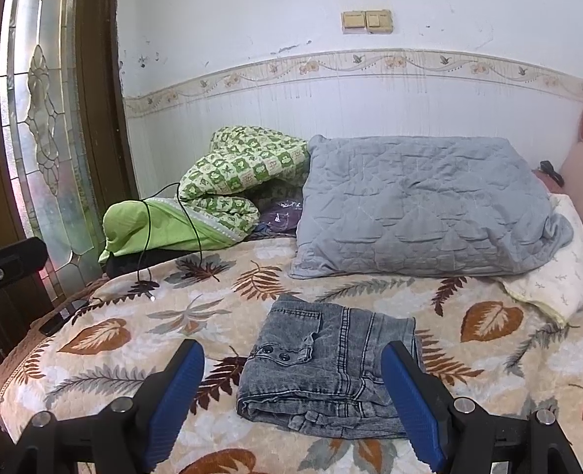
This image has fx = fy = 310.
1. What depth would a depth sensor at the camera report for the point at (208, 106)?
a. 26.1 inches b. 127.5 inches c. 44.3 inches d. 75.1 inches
c.
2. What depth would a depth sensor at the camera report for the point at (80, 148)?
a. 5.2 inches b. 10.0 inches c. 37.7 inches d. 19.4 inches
c.
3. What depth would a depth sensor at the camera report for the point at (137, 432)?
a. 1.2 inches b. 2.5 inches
b.
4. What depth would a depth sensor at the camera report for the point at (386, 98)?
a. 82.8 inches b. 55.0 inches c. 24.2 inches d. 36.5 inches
d.
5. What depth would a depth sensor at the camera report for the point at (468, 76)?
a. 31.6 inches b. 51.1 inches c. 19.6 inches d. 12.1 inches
a.
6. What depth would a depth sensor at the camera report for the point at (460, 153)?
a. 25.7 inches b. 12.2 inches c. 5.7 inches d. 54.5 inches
a.
